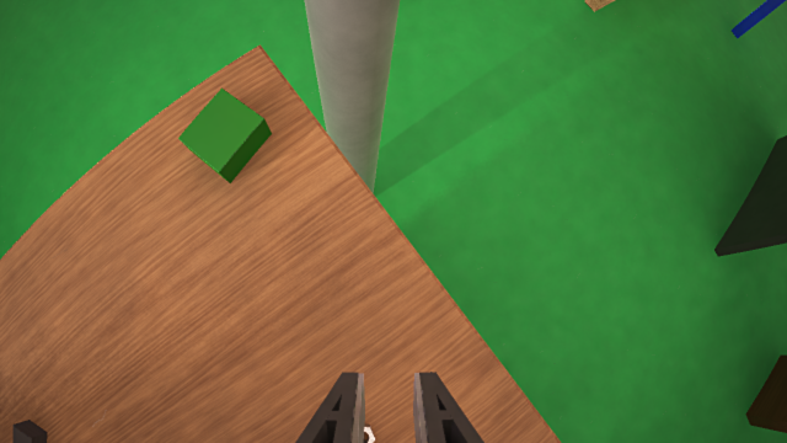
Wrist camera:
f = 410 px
From the hand camera, give the block seen at (x=225, y=134)'s vertical offset from the gripper centerline.

up 6.8 cm

Which is the closer one to the gripper tips, the cube seen at (x=28, y=433) or the point at (x=272, y=401)?

the point at (x=272, y=401)

Estimate the distance between the camera and the block seen at (x=225, y=134).

approx. 20.1 cm

Side offset from my fingertips to the block seen at (x=225, y=134)?

left 8.7 cm

